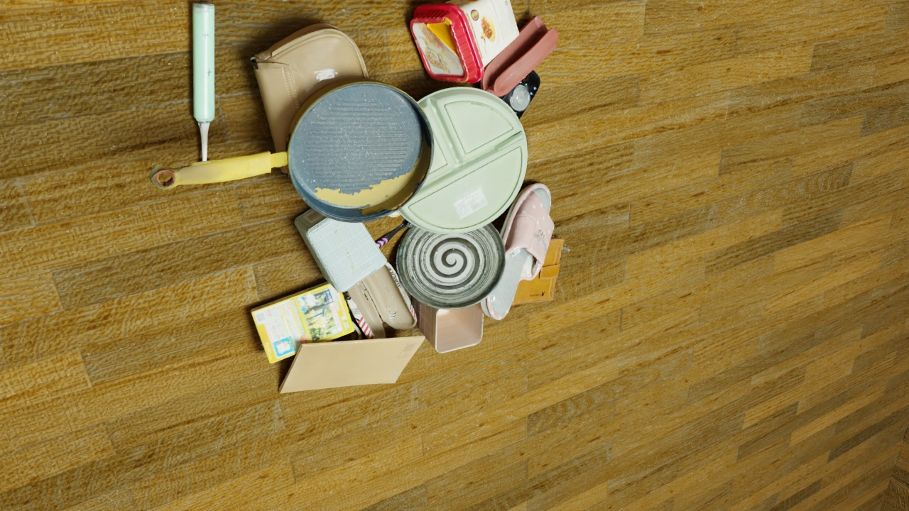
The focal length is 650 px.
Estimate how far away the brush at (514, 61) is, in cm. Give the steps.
Edges: (552, 28), (489, 91)
Real size across the view: about 14.1 cm
Size in the image = sqrt((552 - 489)^2 + (91 - 28)^2) = 89 px
Depth = focal length * real size / size in the image = 650 * 14.1 / 89 = 103.0 cm
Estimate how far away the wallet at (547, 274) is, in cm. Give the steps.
Edges: (553, 238), (532, 303)
Real size across the view: about 13.0 cm
Size in the image = sqrt((553 - 532)^2 + (303 - 238)^2) = 68 px
Depth = focal length * real size / size in the image = 650 * 13.0 / 68 = 124.3 cm
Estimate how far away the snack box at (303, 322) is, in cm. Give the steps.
Edges: (259, 338), (347, 305)
Real size across the view: about 14.6 cm
Size in the image = sqrt((347 - 259)^2 + (338 - 305)^2) = 94 px
Depth = focal length * real size / size in the image = 650 * 14.6 / 94 = 101.0 cm
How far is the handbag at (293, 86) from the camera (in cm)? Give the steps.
Edges: (267, 122), (356, 43)
Real size across the view: about 16.3 cm
Size in the image = sqrt((356 - 267)^2 + (122 - 43)^2) = 119 px
Depth = focal length * real size / size in the image = 650 * 16.3 / 119 = 89.0 cm
